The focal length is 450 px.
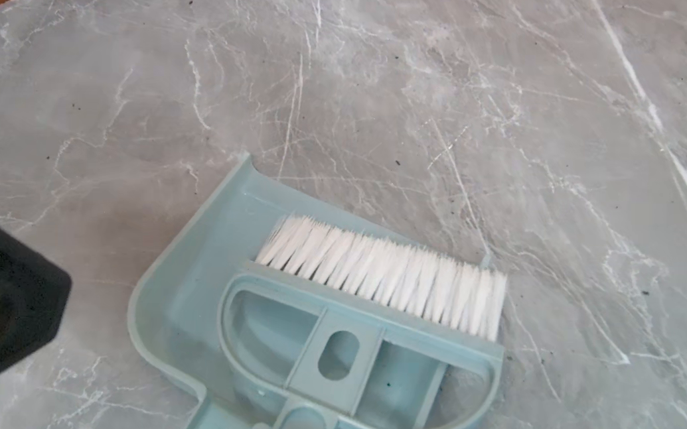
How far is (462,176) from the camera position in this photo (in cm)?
25.1

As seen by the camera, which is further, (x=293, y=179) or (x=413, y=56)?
(x=413, y=56)

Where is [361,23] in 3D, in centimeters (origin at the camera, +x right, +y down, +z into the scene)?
(1.0, -12.4, 32.5)

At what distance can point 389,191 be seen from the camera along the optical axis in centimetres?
24.2

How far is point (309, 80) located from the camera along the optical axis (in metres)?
0.288

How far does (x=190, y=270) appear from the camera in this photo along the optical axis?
20.4cm

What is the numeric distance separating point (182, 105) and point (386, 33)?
14.6cm

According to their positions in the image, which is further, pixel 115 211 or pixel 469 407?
pixel 115 211

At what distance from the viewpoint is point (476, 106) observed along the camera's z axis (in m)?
0.283

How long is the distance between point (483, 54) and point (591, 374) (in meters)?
0.200

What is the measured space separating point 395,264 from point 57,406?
0.494 feet

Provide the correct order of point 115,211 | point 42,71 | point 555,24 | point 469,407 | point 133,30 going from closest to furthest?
point 469,407 < point 115,211 < point 42,71 < point 133,30 < point 555,24

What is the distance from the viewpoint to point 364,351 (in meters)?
0.165

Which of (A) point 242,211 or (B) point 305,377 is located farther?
(A) point 242,211

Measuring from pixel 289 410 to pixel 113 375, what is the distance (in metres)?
0.086

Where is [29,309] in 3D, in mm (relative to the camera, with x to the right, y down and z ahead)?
(-61, 17, 79)

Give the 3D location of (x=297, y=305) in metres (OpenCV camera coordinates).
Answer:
(-0.020, 0.035, 0.181)

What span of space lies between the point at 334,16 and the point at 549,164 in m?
0.173

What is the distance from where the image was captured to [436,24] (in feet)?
1.081

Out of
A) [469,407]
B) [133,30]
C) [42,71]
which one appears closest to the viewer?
[469,407]

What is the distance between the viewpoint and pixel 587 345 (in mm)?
200

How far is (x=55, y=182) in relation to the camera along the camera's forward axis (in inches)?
9.01

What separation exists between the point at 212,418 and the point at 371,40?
250 millimetres
